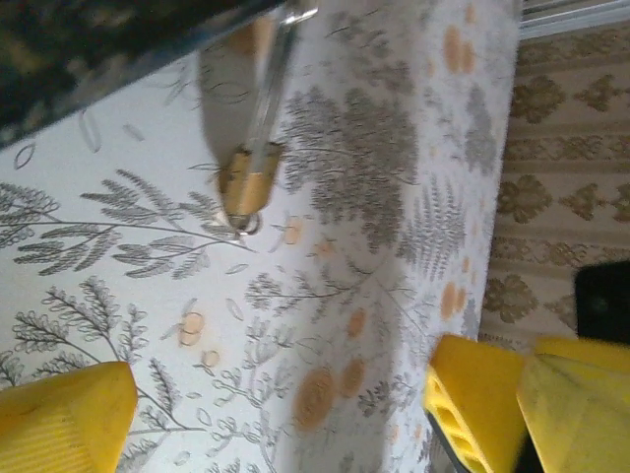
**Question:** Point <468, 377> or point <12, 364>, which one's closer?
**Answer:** point <12, 364>

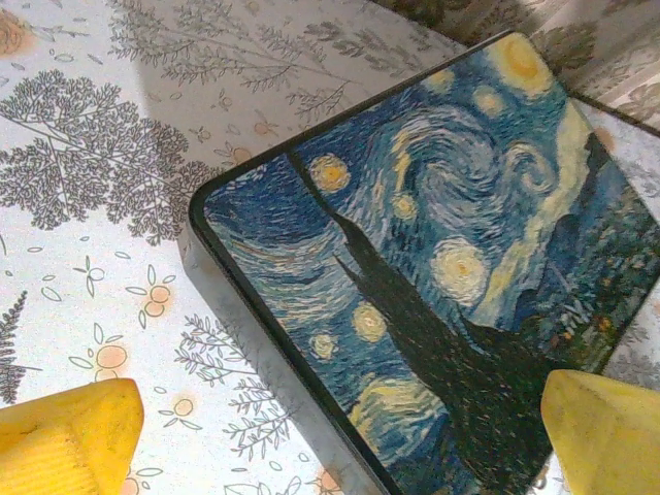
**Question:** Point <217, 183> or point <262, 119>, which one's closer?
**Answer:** point <217, 183>

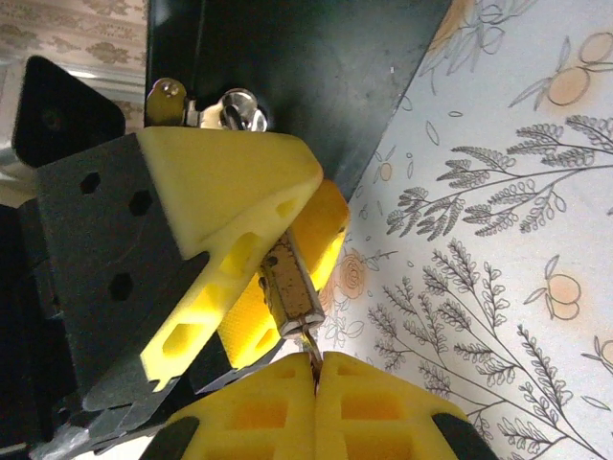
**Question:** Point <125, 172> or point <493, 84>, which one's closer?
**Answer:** point <125, 172>

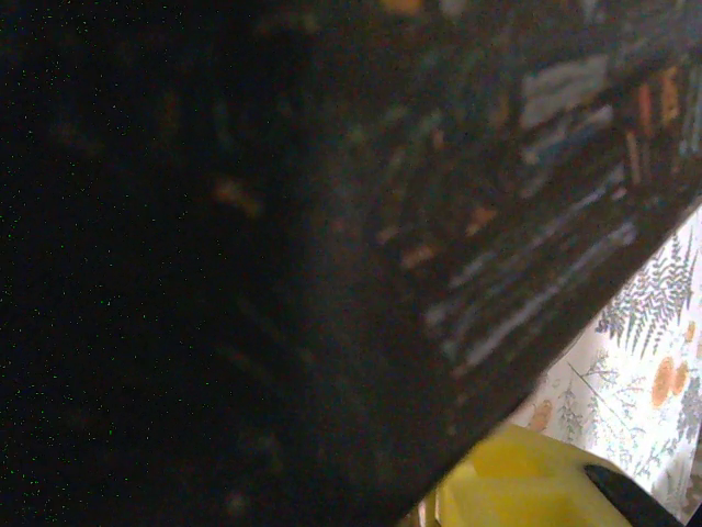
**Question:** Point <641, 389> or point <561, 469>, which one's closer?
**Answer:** point <561, 469>

